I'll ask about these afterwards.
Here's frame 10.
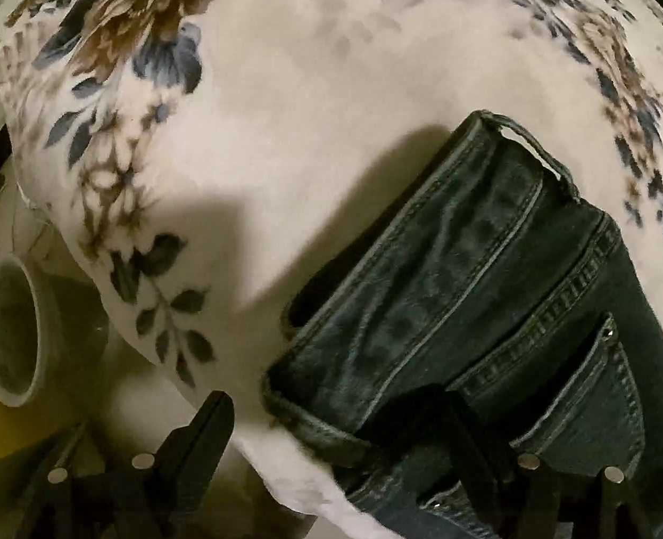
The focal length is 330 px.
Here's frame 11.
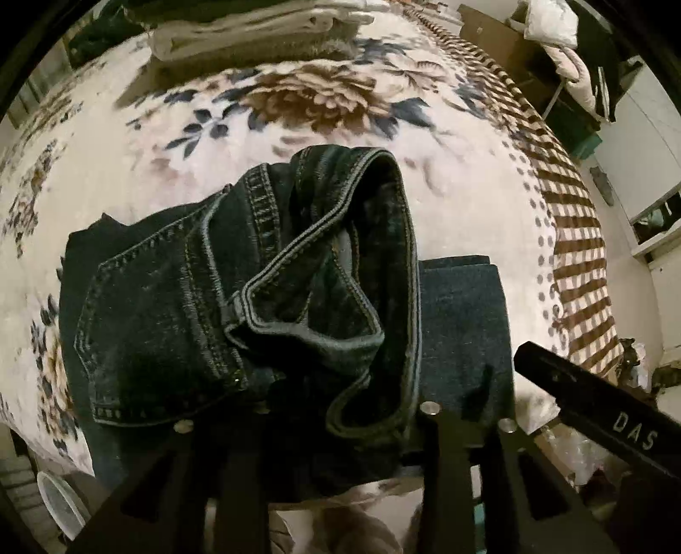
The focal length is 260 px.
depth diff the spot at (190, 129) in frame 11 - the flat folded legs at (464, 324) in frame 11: 4 centimeters
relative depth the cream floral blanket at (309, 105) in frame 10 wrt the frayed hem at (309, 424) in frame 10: 3 centimeters
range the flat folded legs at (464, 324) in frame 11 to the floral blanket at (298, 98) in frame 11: 24 centimeters
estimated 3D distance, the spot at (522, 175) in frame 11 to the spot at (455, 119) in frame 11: 9 centimeters
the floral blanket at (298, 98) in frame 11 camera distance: 20 centimeters
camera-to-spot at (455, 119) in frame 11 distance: 22 centimeters
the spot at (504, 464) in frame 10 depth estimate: 6 centimeters
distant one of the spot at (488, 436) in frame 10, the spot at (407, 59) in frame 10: the spot at (407, 59) in frame 10
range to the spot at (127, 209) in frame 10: 12 centimeters
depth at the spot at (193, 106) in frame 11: 19 centimeters
